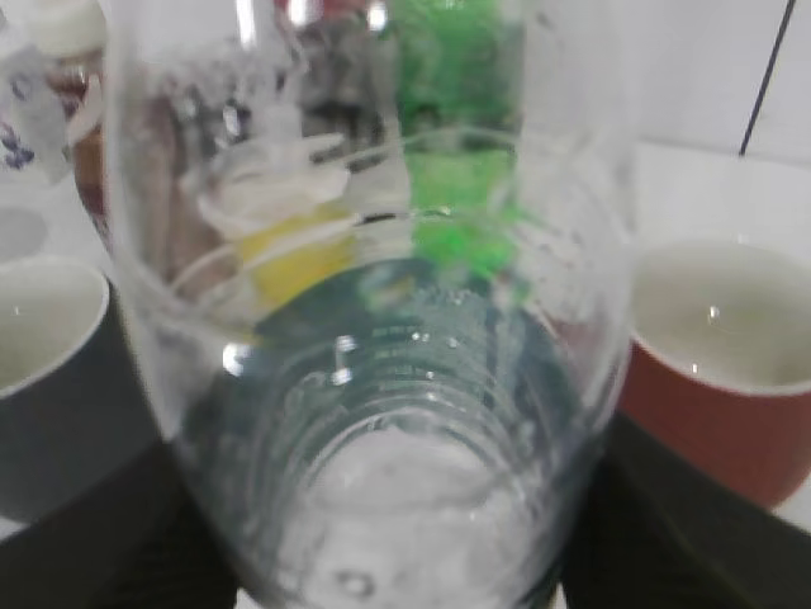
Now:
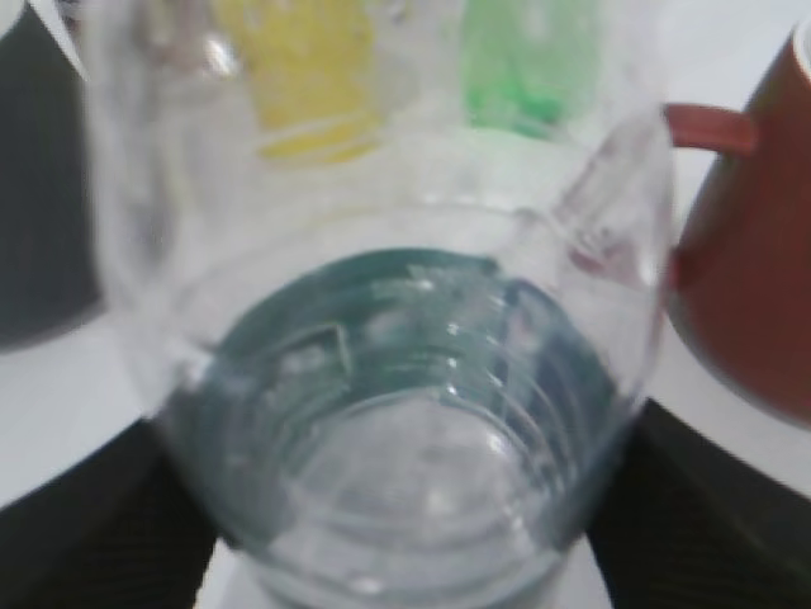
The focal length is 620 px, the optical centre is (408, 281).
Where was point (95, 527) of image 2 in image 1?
on the gripper
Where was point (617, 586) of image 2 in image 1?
on the gripper
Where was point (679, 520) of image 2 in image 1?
on the gripper
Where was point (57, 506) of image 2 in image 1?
on the gripper
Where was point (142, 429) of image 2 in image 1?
on the gripper
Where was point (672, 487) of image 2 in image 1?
on the gripper
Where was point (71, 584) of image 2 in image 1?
on the gripper
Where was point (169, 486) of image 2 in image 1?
on the gripper
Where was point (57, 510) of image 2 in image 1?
on the gripper
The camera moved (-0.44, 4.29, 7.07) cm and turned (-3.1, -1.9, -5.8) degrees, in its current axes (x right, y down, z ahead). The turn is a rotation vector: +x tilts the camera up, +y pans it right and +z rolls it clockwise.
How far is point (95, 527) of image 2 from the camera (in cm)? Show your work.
Same point in image 1: it moves with the camera, so can't triangulate
Depth ≈ 7.0 cm
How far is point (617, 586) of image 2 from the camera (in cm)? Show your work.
Same point in image 1: it moves with the camera, so can't triangulate
Depth ≈ 9.9 cm
